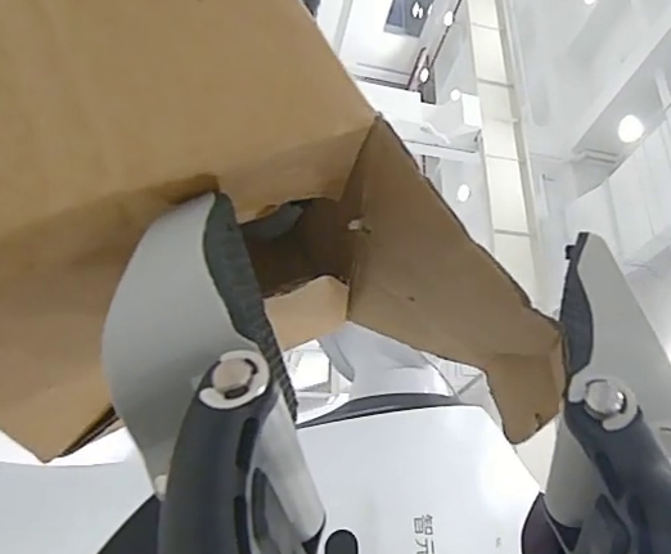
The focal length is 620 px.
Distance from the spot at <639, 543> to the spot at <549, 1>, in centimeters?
I get 702 cm.
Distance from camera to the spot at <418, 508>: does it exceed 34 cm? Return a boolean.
true
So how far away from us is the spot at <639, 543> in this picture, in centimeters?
Roughly 7 cm from the viewpoint.
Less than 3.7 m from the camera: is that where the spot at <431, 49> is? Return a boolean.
false
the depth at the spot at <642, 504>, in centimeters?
Looks like 7 cm.
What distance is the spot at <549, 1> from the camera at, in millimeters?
About 6067 mm from the camera.
